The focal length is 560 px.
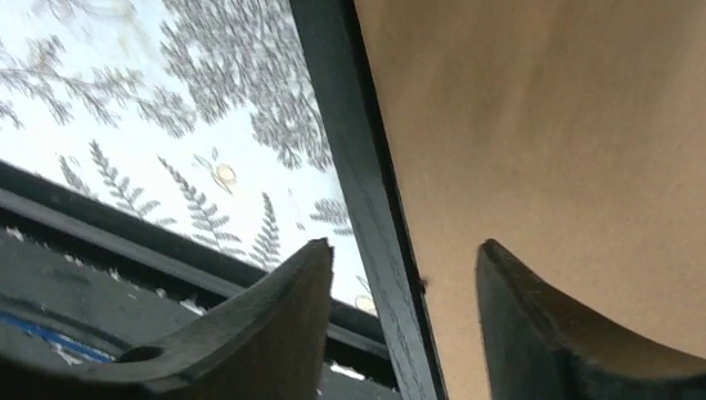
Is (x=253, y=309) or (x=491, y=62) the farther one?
(x=491, y=62)

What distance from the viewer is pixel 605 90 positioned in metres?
0.14

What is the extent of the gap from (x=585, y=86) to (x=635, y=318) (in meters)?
0.08

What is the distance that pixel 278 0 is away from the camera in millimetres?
169

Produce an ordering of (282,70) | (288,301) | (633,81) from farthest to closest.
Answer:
(282,70)
(633,81)
(288,301)

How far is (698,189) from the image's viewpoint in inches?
5.71

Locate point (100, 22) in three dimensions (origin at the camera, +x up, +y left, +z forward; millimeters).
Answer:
(60, 85, 194)

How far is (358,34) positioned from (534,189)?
0.07 m

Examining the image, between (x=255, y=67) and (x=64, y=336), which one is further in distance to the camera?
(x=64, y=336)

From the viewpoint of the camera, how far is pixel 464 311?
0.646ft

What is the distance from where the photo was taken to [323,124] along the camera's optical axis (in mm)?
170

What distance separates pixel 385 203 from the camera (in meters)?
0.18

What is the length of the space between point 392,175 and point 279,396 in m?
0.10

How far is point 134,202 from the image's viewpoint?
0.764ft

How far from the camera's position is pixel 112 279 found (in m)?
0.26

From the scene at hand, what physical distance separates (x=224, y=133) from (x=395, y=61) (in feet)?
0.24

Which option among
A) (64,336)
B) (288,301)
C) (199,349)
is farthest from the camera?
(64,336)

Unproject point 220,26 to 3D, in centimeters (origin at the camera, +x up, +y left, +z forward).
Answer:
(5.5, 4.2, 18.0)

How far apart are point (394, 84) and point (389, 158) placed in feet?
0.08

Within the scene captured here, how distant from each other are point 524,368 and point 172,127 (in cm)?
16.0

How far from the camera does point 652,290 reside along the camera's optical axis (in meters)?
0.17

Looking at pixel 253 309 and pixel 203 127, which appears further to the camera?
pixel 203 127

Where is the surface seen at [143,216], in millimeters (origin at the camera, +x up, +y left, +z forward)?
(-7, 85, 235)
